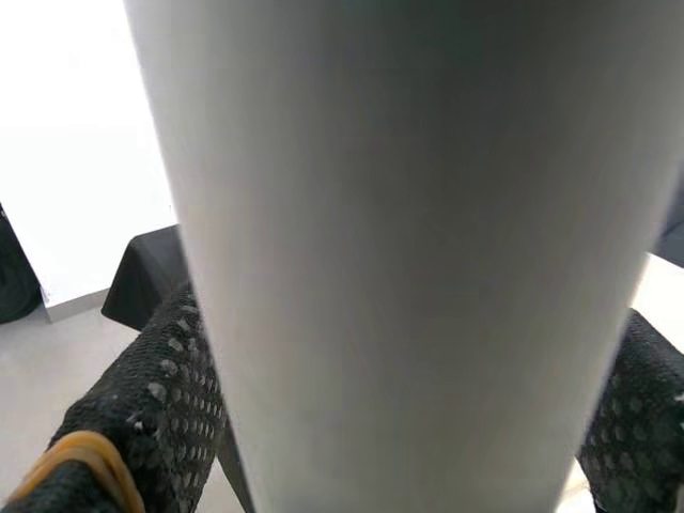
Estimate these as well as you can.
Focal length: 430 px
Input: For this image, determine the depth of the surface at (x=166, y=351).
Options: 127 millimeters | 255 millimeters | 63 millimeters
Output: 63 millimeters
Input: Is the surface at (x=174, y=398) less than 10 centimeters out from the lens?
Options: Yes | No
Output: Yes
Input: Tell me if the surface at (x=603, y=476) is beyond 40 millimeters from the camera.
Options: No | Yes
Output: Yes
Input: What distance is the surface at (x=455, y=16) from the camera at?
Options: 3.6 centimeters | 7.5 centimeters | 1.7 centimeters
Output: 3.6 centimeters
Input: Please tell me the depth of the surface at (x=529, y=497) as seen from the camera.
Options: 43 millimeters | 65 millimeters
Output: 65 millimeters
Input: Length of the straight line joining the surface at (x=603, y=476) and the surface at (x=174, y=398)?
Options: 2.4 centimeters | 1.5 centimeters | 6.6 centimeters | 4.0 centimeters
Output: 6.6 centimeters
